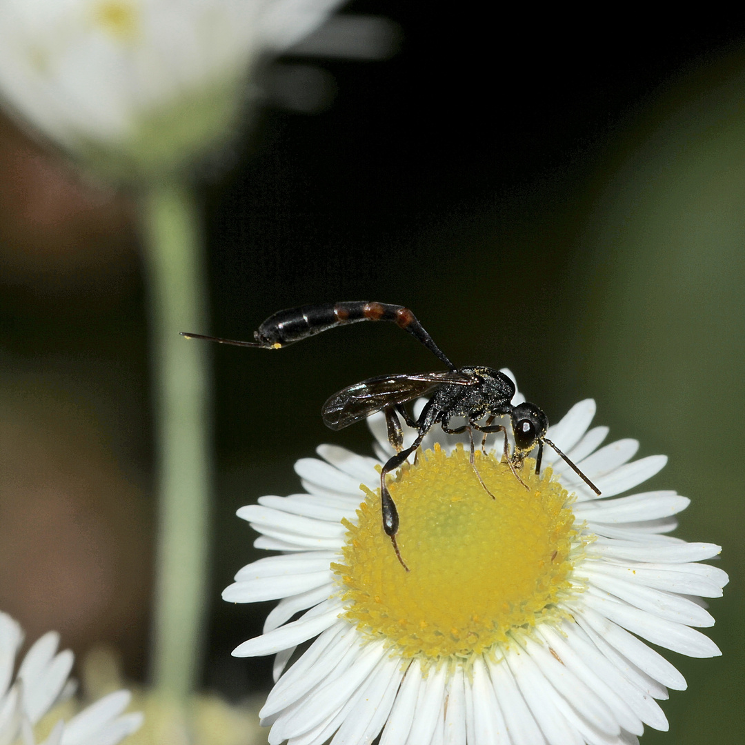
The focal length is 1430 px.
Q1. The black wasp closer than the spot at (236, 459)? True or false?
A1. true

Q2. Looking at this photo, what's the depth of the spot at (141, 191)? Tell me briefly.
A2. 51 mm or so.

Q3. Looking at this photo, what's the depth of the spot at (716, 464)? Tell me briefly.
A3. Approximately 60 mm.

Q4. The spot at (227, 511) is less than 50 mm from camera, true? True or false?
A4. false

